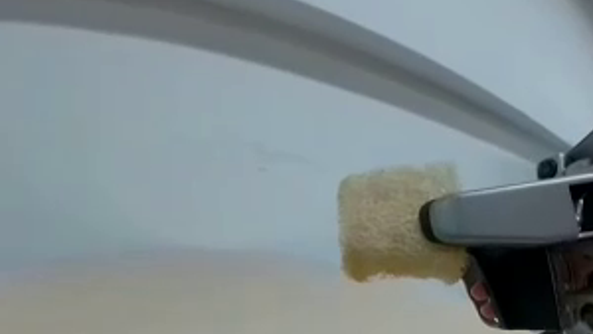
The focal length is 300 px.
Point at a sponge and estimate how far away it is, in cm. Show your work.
Location: (400, 224)
Opposite edges: (397, 166), (403, 277)
Apparent size = sqrt((403 - 397)**2 + (277 - 166)**2) = 111 px
Real size ~ 6.3 cm
Distance from the camera = focal length * real size / apparent size = 300 * 6.3 / 111 = 17.0 cm
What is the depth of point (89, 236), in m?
0.606
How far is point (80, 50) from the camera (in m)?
0.552
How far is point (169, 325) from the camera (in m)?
0.356
